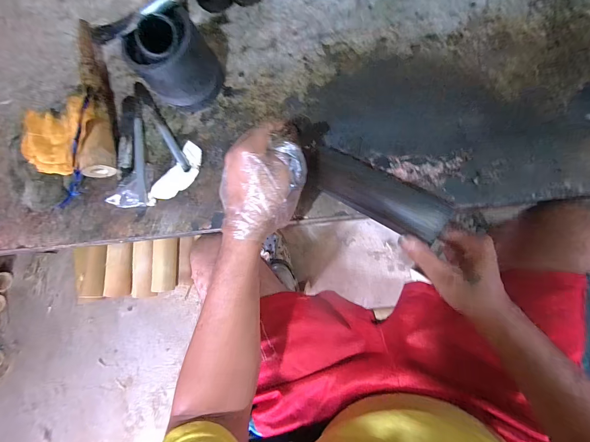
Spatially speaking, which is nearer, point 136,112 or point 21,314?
point 136,112

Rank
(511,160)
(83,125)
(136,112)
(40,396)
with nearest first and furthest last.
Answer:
(511,160)
(83,125)
(136,112)
(40,396)

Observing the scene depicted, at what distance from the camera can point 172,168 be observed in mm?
441

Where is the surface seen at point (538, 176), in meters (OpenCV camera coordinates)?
(0.318, -0.059, 0.368)

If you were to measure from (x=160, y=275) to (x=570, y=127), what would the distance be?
0.97 meters

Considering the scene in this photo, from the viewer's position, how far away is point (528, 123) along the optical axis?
37.5cm

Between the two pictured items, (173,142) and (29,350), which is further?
(29,350)

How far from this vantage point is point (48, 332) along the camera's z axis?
104.4cm

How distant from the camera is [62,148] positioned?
0.44 m

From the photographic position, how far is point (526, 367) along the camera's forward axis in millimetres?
284

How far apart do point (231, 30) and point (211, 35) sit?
0.114 feet

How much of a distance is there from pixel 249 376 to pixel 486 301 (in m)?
0.27

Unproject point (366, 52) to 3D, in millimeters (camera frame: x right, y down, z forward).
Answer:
(109, -254, 425)

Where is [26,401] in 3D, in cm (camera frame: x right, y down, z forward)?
(-94.0, 63.2, 98.6)

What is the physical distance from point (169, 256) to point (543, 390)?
86.4cm

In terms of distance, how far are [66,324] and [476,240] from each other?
4.316ft

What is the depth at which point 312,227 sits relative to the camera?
3.105 feet

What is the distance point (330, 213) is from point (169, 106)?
31.5 cm

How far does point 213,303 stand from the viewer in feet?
1.01

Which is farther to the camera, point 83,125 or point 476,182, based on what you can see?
point 83,125

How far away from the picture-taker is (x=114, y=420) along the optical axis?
98.0cm

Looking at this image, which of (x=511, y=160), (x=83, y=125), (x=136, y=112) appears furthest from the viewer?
(x=136, y=112)

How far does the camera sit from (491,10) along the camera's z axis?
403mm
